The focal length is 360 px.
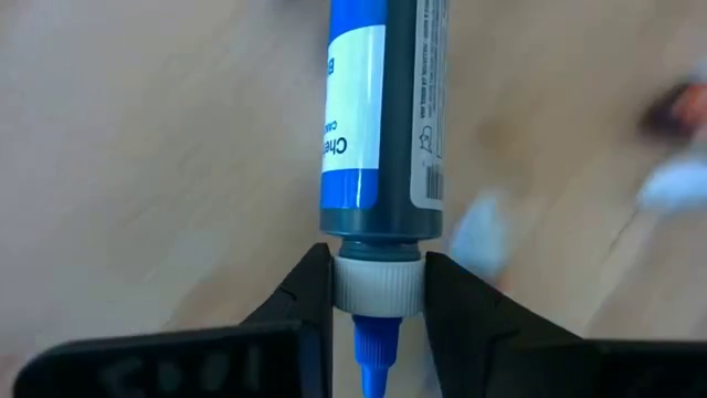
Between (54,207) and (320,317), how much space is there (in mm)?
100

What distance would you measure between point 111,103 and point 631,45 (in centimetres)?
20.1

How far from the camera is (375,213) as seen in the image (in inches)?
3.41

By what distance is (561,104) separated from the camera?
14.4cm

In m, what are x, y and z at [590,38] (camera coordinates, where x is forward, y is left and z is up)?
(0.146, -0.096, 0.068)

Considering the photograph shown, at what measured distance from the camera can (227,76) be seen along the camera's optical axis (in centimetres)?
11.9

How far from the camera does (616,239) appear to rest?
15.0 centimetres

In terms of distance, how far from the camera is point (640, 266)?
153mm

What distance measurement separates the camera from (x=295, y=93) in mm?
123

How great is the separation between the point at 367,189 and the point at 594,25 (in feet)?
0.434

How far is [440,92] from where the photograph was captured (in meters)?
0.094

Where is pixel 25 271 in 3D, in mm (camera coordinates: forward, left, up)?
(109, 102, -21)

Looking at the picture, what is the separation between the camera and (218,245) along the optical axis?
12.0cm

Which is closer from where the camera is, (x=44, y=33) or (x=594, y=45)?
(x=44, y=33)

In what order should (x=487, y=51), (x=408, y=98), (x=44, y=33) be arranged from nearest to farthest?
(x=408, y=98) < (x=44, y=33) < (x=487, y=51)

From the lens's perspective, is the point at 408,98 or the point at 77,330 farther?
the point at 77,330

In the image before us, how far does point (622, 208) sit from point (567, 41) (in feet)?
0.241

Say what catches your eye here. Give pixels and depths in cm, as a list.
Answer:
- blue food coloring tube (381,111): 8.7 cm
